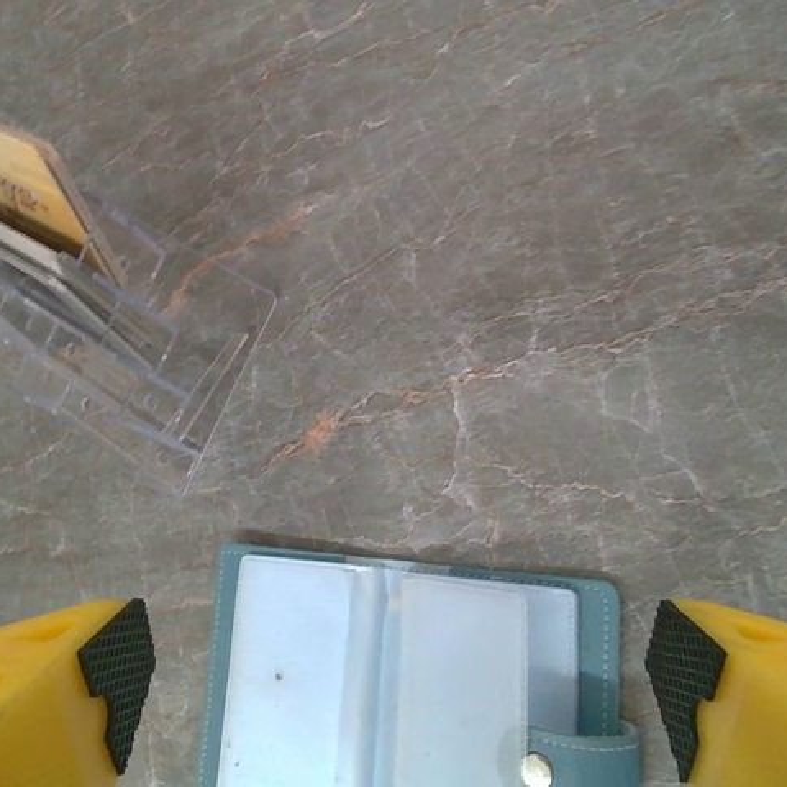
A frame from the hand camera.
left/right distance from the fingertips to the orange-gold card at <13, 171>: 13 cm to the left.
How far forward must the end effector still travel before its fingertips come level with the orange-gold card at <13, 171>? 15 cm.
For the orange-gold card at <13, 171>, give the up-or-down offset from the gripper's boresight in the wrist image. 4 cm up.
